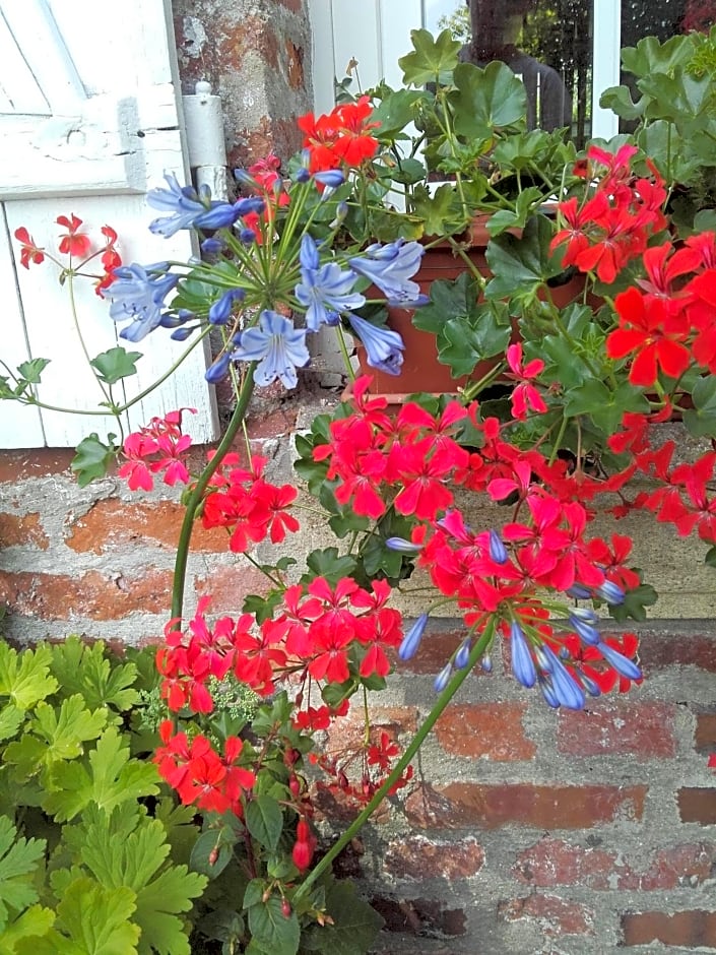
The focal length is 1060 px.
- The red brick at [523, 805]: how long?
- 9.4 inches
- Report the depth value at the terracotta flower pot.
- 36.4 inches
- need width of the red flower cluster at [610, 214]
- 3.7 inches
- Estimate the actual length of the light green leaf at [100, 779].
- 3.9 inches
